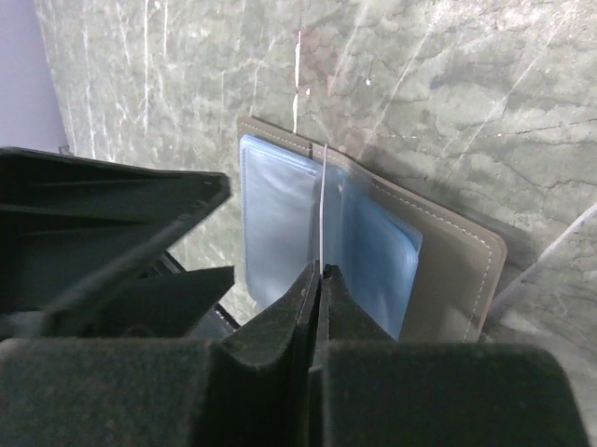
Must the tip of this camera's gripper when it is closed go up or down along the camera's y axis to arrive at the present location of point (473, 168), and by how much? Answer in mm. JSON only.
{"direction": "up", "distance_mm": 37}

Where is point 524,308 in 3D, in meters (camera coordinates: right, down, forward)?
(0.077, 0.029, 0.131)

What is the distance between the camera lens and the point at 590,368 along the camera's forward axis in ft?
0.392

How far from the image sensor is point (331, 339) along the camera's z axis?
0.078 m

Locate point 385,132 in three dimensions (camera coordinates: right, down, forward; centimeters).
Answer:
(3.4, -3.6, 15.6)

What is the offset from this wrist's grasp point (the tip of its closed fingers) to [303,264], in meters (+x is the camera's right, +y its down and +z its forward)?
(-0.006, 0.003, 0.057)

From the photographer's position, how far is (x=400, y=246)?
154mm

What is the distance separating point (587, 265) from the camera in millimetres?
111

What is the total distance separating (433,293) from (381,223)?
0.115 ft

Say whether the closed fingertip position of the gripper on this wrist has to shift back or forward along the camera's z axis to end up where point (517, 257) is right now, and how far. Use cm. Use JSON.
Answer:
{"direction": "back", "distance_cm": 2.1}

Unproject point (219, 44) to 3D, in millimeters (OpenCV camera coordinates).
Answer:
(-43, -100, 230)

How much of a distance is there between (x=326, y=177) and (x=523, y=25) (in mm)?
98

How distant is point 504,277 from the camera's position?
134mm

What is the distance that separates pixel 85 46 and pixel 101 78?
0.042m

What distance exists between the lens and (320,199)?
0.615ft

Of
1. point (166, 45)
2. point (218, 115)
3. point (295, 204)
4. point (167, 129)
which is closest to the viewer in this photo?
point (295, 204)

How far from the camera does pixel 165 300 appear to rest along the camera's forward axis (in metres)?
0.237

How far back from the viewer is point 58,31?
476mm

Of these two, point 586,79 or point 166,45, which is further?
point 166,45

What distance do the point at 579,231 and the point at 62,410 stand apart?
12.8 cm

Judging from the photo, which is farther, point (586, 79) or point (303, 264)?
point (303, 264)

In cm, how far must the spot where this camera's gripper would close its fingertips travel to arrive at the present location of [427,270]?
4.3

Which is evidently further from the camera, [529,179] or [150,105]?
[150,105]

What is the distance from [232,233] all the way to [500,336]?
0.625ft

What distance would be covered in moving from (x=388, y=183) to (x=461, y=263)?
0.042m

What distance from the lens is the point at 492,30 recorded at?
114 millimetres

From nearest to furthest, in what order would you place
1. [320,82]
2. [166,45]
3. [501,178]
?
[501,178] < [320,82] < [166,45]
